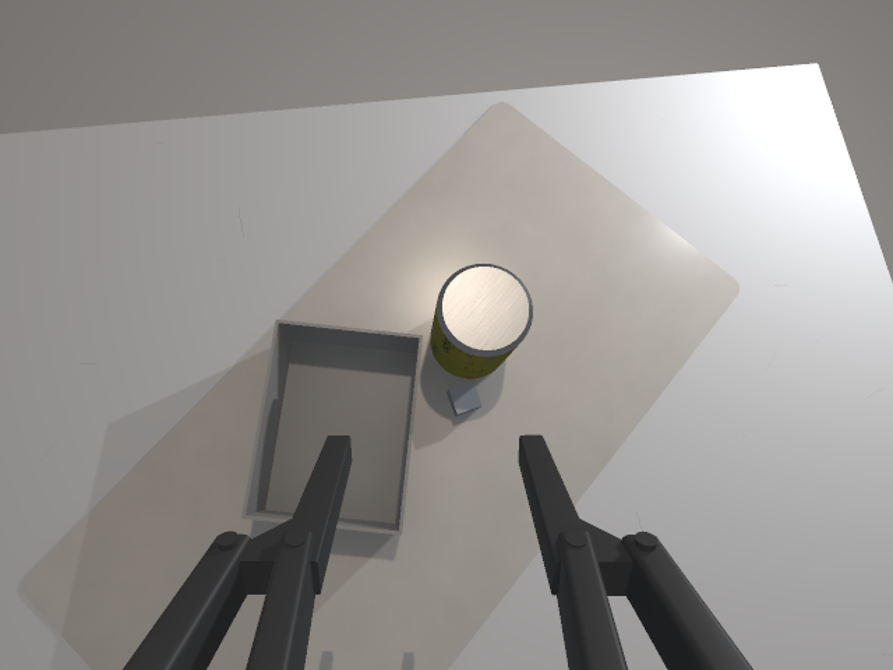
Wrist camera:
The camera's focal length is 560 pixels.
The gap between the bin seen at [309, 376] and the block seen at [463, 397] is 1.1 inches.
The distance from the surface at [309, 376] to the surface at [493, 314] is 7.5 inches.
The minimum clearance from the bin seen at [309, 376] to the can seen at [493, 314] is 0.4 inches.
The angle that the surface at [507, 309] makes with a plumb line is 90°.
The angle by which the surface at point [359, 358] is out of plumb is 90°.
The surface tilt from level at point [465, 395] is 0°.
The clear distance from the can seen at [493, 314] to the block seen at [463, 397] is 0.2 inches.
